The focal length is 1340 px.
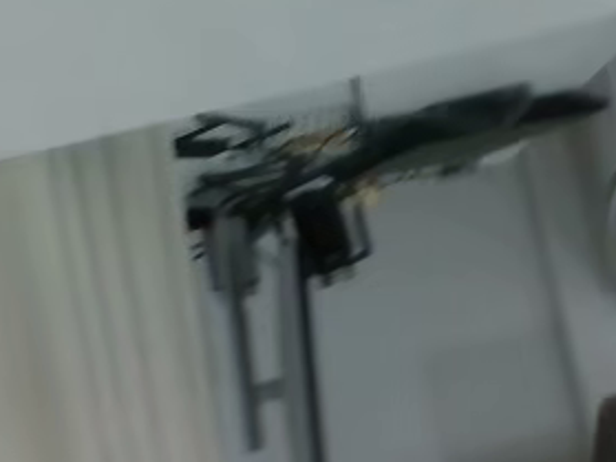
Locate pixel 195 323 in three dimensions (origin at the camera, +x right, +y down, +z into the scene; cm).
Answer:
(-7.3, 6.0, 87.1)

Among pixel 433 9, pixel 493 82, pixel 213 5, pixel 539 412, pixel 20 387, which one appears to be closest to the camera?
pixel 213 5

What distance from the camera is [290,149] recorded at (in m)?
1.577

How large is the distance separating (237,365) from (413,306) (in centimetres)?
53.7

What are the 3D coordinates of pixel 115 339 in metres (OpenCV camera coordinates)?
(-0.112, 0.063, 0.784)

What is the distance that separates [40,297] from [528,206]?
1654 millimetres

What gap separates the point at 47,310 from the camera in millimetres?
767

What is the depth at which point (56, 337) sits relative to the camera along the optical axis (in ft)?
2.511

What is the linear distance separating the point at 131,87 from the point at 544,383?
5.943 ft

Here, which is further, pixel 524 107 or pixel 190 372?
pixel 524 107

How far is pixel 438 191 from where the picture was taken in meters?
2.357

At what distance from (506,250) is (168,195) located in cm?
151.9

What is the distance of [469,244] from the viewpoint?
2348 mm

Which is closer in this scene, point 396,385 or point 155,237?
point 155,237

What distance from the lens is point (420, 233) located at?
7.734 ft

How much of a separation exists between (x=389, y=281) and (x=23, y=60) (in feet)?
6.096

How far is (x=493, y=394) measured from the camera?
2.324 metres

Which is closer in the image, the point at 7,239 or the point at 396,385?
the point at 7,239

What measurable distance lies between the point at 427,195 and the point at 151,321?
5.180ft

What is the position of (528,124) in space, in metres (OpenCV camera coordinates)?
(0.280, -0.135, 1.721)

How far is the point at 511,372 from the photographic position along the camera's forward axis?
7.629 feet

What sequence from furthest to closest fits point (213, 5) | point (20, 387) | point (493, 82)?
point (493, 82) → point (20, 387) → point (213, 5)

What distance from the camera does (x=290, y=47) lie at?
0.573m
